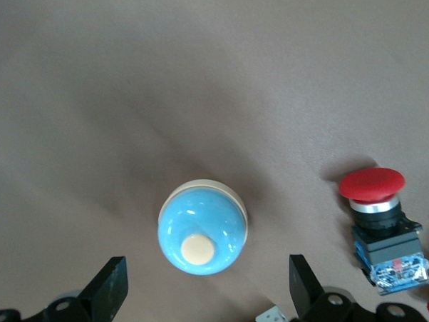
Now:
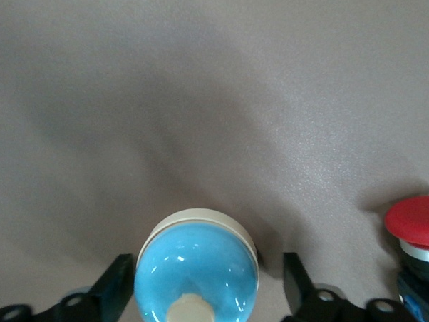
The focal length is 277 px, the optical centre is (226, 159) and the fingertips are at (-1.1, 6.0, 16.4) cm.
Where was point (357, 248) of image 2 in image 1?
[321, 208]
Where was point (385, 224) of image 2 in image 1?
[340, 189]
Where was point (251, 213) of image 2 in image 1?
[241, 182]
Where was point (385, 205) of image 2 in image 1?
[342, 176]
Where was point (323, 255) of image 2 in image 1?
[296, 214]
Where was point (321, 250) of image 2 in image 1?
[295, 210]
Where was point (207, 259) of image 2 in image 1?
[209, 212]
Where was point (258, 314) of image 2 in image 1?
[248, 259]
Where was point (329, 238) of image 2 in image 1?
[300, 201]
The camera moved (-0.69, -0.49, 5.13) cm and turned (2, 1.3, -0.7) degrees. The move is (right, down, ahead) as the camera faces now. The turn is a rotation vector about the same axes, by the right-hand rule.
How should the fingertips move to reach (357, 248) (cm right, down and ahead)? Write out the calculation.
Same point in image 1: (321, 208)
Lens distortion: small
With the camera's turn undone = (321, 208) rotated by (-2, -1.3, 0.7) degrees = (314, 219)
Disparity in x = 314 - 357 = -43 px
Pixels from centre = 314 - 226 = 88 px
Depth = (focal length * move right - pixels from centre * move ahead) / disparity = (277 * (-0.69) - 88 * 5.13) / (-43) = (-191.13 - 451.44) / (-43) = -642.57 / (-43) = 14.9 cm
Right of the camera = (x - centre x) * depth / focal length = (357 - 226) * 14.9 / 277 = 7.0 cm
Down from the camera = (y - centre y) * depth / focal length = (248 - 159) * 14.9 / 277 = 4.8 cm
Offset = (right, down, depth) - fingertips = (7.0, 4.8, 14.9) - (-1.1, 6.0, 16.4) = (8.1, -1.2, -1.5) cm
If I closed now, would that point be between the fingertips? no
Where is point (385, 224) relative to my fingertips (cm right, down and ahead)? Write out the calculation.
Same point in image 1: (340, 189)
Lens distortion: small
With the camera's turn undone = (340, 189) rotated by (-2, -1.3, 0.7) degrees = (333, 200)
Disparity in x = 333 - 385 = -52 px
Pixels from centre = 333 - 226 = 107 px
Depth = (focal length * move right - pixels from centre * move ahead) / disparity = (277 * (-0.69) - 107 * 5.13) / (-52) = (-191.13 - 548.91) / (-52) = -740.04 / (-52) = 14.2 cm
Right of the camera: about 8.3 cm
Down from the camera: about 3.4 cm
Offset = (right, down, depth) - fingertips = (8.3, 3.4, 14.2) - (-1.1, 6.0, 16.4) = (9.4, -2.6, -2.2) cm
If I closed now, would that point be between the fingertips? no
